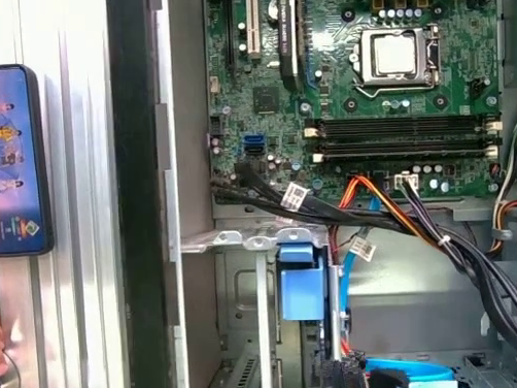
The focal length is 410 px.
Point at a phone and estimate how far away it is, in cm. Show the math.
Position in the image: (20, 227)
Endpoints: (20, 65), (20, 255)
Span in pixels = 255 - 65 = 190 px
True span ≈ 16.5 cm
Distance = focal length * true span / span in pixels = 410 * 16.5 / 190 = 35.6 cm
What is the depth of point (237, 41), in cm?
33.6
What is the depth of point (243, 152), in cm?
34.2
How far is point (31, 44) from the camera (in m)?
0.357
